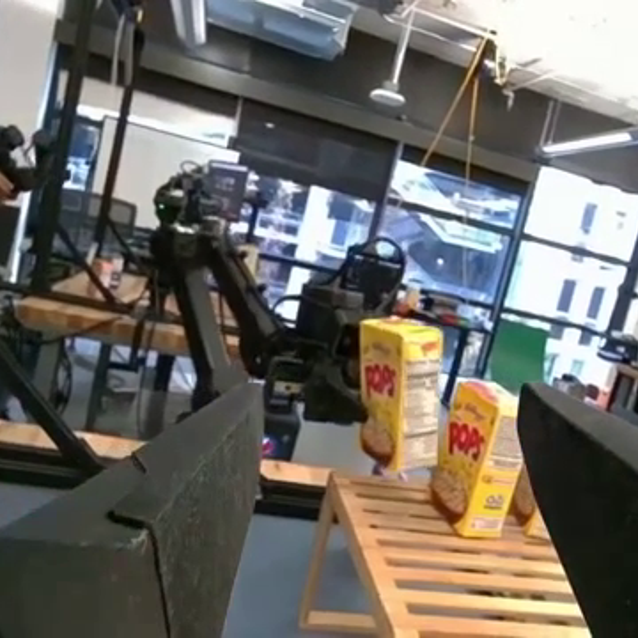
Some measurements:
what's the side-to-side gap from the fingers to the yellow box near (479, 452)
Right: 0.102 meters.

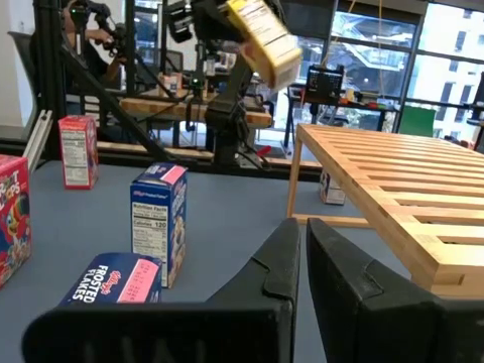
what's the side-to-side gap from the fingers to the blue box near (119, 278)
Left: 0.095 meters.

